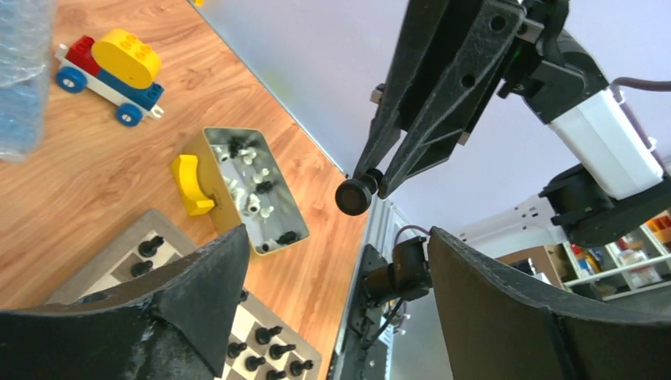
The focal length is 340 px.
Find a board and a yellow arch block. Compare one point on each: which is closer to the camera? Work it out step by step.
Board: at (104, 273), depth ≈ 30.9 cm
Yellow arch block: at (199, 203), depth ≈ 42.3 cm
Depths: 30.9 < 42.3
Answer: board
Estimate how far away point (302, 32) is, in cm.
70.8
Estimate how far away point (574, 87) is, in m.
0.280
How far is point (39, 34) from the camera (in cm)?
25.7
